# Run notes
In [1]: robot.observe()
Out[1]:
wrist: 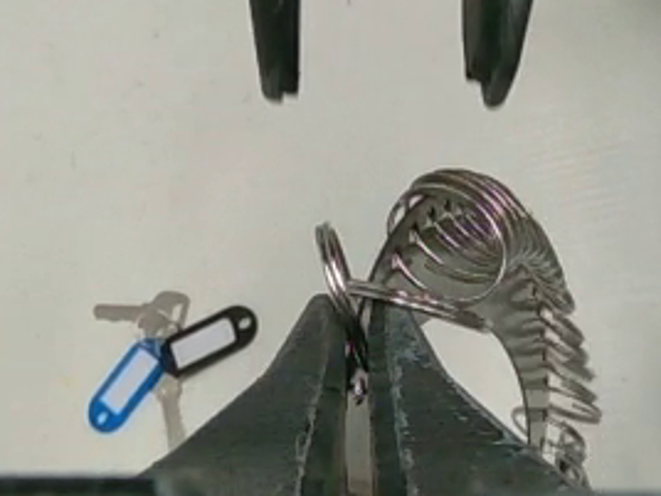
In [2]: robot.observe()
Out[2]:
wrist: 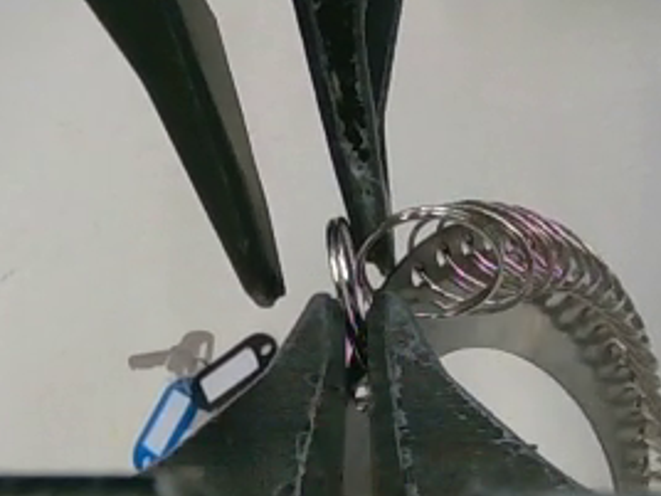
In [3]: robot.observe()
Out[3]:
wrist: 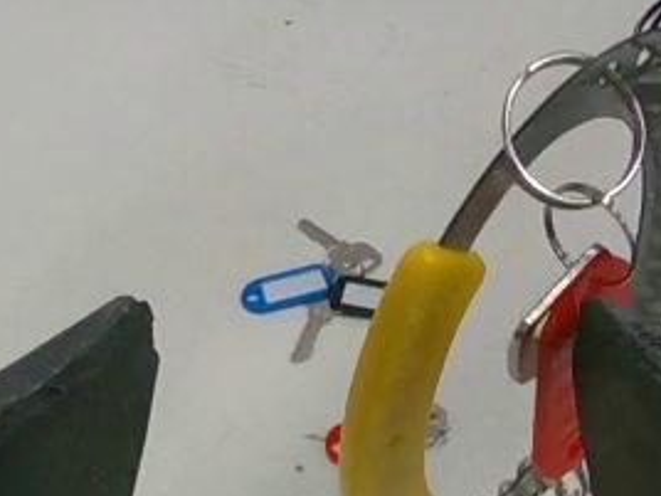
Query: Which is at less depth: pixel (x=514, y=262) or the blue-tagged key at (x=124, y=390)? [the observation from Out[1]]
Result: pixel (x=514, y=262)
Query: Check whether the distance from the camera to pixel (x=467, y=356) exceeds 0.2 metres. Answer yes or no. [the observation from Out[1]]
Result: Yes
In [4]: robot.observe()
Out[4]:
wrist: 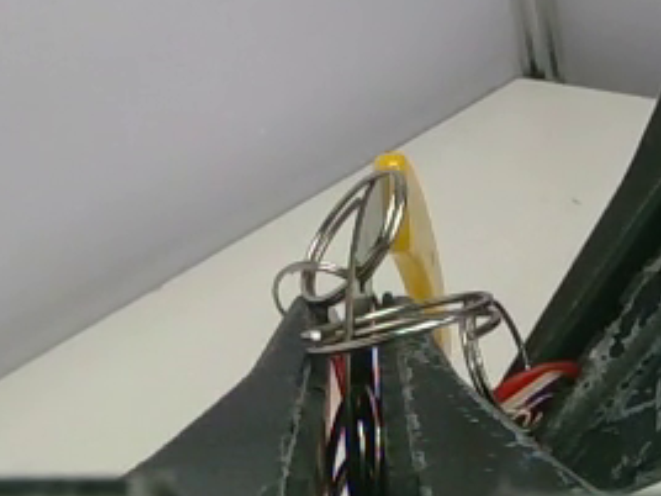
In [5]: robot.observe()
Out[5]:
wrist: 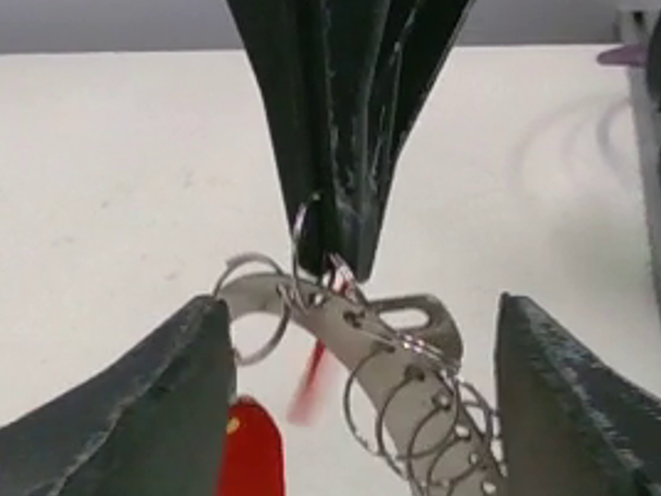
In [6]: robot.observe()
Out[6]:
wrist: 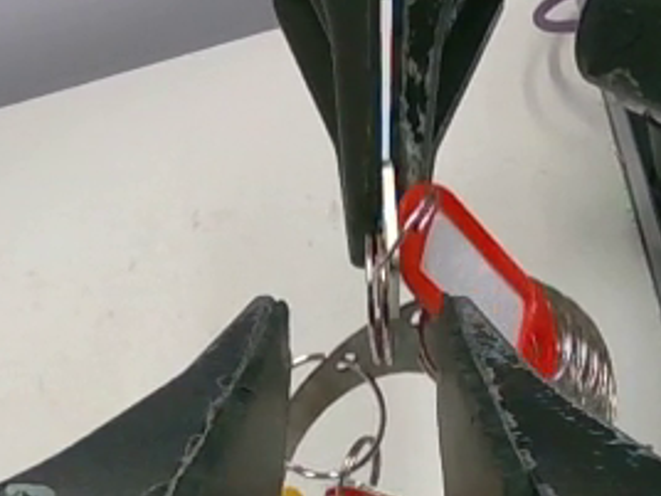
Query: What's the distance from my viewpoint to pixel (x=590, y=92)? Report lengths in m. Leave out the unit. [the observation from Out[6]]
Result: 0.565
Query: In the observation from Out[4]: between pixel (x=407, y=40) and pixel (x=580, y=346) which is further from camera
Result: pixel (x=407, y=40)
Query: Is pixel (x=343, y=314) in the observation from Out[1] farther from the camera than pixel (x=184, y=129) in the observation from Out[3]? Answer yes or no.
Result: No
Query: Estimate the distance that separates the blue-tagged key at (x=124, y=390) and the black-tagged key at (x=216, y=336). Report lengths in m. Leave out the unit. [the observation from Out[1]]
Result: 0.050
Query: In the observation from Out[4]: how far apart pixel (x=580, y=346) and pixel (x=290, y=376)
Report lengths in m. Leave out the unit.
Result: 0.044
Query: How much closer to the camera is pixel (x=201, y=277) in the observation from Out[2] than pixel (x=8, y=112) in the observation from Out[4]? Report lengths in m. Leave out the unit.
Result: 0.147
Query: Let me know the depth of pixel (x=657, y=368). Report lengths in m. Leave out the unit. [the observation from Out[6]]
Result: 0.442
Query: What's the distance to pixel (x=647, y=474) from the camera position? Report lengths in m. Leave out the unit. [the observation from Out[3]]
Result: 0.110
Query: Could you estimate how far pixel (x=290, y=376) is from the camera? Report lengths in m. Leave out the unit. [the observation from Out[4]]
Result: 0.110
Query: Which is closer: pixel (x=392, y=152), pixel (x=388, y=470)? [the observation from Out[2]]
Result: pixel (x=388, y=470)
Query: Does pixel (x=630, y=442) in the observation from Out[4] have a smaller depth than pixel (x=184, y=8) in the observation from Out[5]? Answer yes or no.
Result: Yes
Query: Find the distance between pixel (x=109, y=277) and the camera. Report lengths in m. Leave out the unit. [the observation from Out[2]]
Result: 0.538
